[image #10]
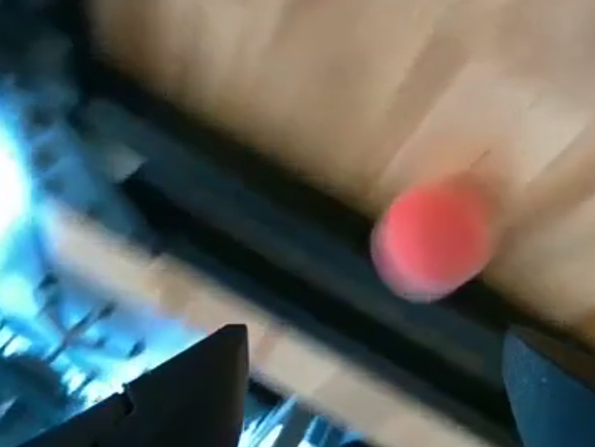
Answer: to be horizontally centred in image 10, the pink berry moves left.
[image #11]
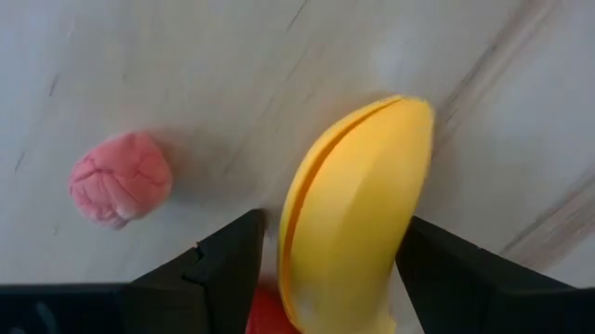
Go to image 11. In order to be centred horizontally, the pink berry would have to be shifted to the right.
